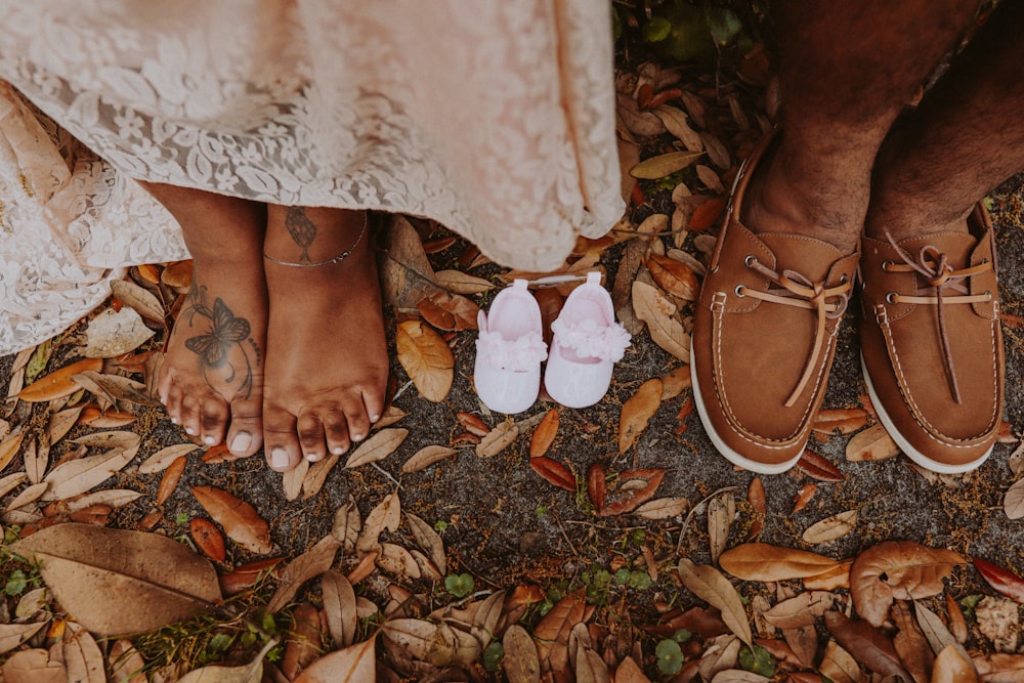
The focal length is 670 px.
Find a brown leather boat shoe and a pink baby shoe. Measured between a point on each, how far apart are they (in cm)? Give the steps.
Brown leather boat shoe: pixel (764, 338), depth ~ 52.7 cm
Pink baby shoe: pixel (584, 346), depth ~ 52.1 cm
Gap in the image plane ~ 14.3 cm
Depth gap = 52.7 - 52.1 = 0.6 cm
Distance = sqrt(gap in the image plane**2 + depth gap**2) = sqrt(14.3**2 + 0.6**2) = 14.3 cm
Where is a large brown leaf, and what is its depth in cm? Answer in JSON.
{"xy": [121, 574], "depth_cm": 51.2}
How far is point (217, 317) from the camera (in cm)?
54.3
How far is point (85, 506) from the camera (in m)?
0.55
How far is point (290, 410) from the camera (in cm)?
54.4
